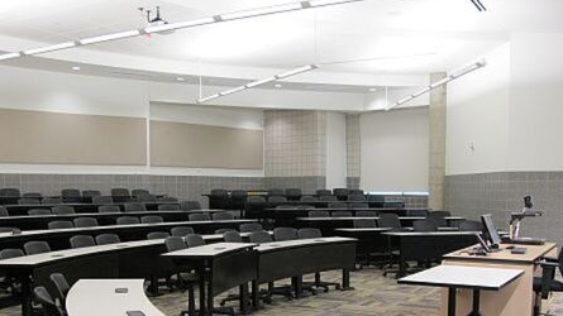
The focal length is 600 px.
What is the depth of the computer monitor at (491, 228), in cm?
631.2
